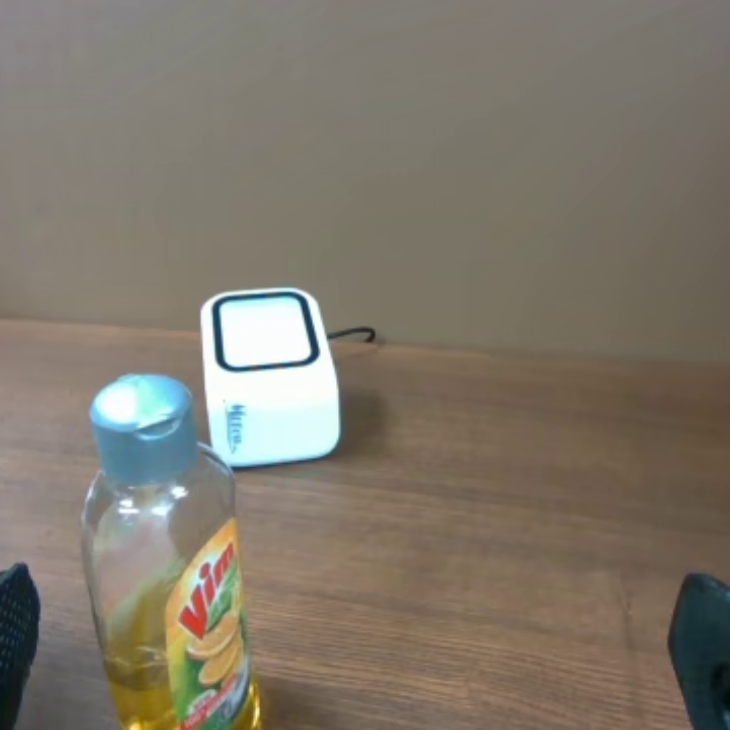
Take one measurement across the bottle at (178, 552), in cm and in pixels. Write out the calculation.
Physical size ≈ 5.0 cm
Edge pixels: (84, 564), (239, 546)
Size in the image = √((239 - 84)² + (564 - 546)²) = 156 px
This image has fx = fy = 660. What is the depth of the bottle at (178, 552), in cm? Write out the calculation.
Depth = focal length × physical size / size in the image = 660 × 5.0 / 156 = 21.2 cm
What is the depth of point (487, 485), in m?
0.43
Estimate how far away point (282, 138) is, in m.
0.58
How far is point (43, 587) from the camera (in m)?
0.35
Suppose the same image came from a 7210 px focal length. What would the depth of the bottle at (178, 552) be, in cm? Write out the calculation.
Depth = focal length × physical size / size in the image = 7210 × 5.0 / 156 = 231.1 cm
